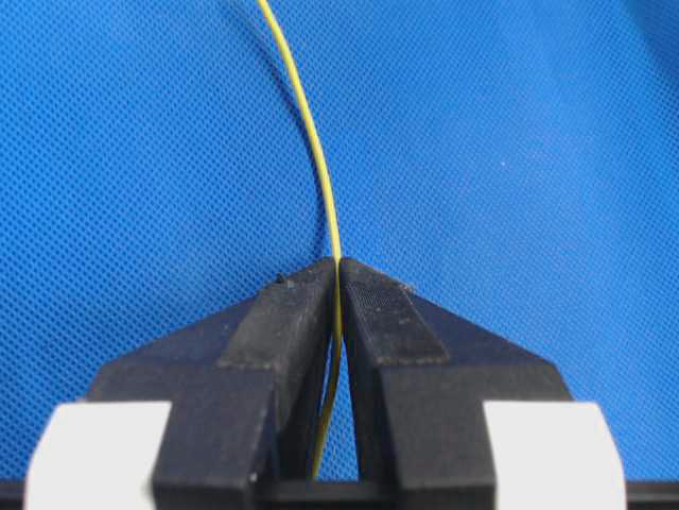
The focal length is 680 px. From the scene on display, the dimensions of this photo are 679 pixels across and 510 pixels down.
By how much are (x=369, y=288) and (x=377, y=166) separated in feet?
0.136

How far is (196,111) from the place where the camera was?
0.145 metres

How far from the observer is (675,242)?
0.180m

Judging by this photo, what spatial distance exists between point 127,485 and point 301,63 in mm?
113

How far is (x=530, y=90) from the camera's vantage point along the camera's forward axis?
0.174m

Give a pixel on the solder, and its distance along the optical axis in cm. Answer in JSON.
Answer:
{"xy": [318, 169], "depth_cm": 14.8}

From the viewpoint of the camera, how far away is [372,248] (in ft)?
0.518

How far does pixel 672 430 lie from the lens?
0.547 ft

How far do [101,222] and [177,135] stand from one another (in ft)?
0.080

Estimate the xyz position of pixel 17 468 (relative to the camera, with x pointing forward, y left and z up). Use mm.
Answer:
(124, 57, -40)

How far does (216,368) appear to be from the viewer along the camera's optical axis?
0.077 metres

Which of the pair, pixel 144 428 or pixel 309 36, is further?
pixel 309 36

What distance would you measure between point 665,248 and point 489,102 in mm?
62

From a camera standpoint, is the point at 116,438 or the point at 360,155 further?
the point at 360,155

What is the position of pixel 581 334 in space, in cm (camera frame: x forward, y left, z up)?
(16.4, -6.2, -2.0)

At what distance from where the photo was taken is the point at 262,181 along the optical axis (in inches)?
5.78

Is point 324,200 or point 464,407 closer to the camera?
point 464,407

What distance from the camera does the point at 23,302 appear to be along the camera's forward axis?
0.127m
